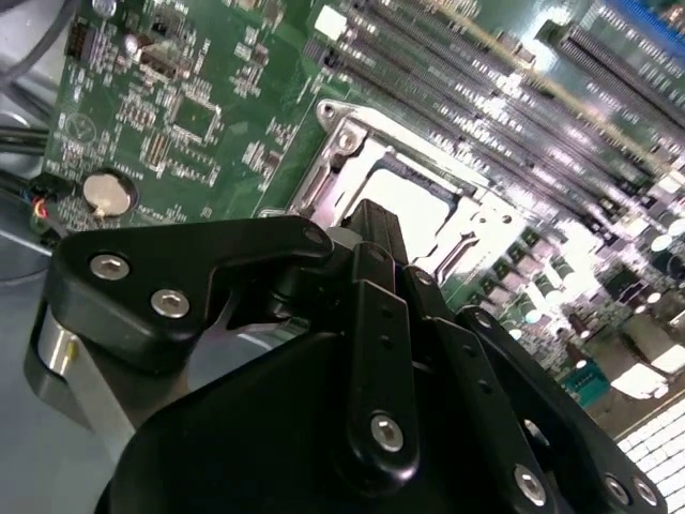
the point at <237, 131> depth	176mm.
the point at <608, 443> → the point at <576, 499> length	17mm.
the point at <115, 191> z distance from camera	184mm.
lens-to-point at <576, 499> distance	80mm.
